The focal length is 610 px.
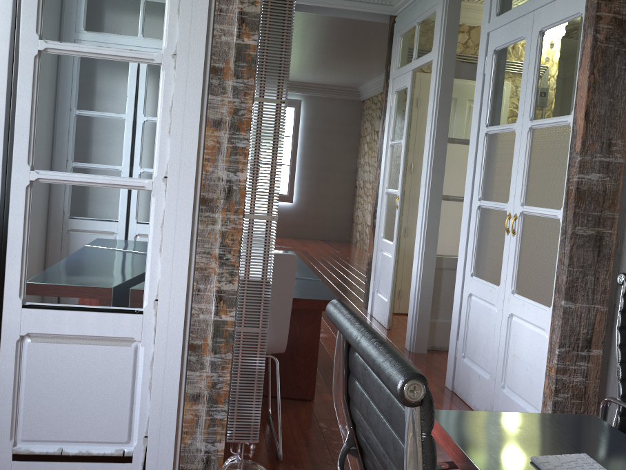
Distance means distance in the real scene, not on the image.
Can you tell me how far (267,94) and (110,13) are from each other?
59cm

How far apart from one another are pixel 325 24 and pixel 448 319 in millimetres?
3919

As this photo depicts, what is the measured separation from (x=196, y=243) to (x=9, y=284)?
2.07 feet

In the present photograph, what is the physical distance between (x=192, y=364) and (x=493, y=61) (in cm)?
251

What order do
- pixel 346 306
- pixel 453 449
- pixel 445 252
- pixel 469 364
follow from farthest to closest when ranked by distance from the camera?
pixel 445 252, pixel 469 364, pixel 453 449, pixel 346 306

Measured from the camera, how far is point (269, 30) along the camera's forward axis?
2.04 m

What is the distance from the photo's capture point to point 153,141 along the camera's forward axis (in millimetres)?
2071

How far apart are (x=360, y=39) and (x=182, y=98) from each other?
6000 millimetres

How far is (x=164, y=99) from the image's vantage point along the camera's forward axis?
6.71ft

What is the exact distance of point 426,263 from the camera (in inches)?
179

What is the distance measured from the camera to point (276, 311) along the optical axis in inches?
102

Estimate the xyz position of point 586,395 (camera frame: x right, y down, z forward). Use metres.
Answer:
(1.00, 0.58, 2.29)

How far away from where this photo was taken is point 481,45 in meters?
3.68

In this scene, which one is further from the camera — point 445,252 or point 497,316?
point 445,252

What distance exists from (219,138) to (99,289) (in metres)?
0.66

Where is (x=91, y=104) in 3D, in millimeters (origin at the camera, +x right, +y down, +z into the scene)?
(-749, -440, 2025)

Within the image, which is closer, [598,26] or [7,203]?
[7,203]

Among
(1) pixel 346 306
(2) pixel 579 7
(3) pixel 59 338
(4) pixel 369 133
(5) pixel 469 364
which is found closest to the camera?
(1) pixel 346 306

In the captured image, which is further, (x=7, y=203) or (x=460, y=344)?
(x=460, y=344)

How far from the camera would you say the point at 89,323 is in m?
2.09

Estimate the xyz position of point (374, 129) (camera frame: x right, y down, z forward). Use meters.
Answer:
(1.10, -1.89, 10.89)

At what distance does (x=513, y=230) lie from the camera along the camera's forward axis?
317cm

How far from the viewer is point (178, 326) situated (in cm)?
213
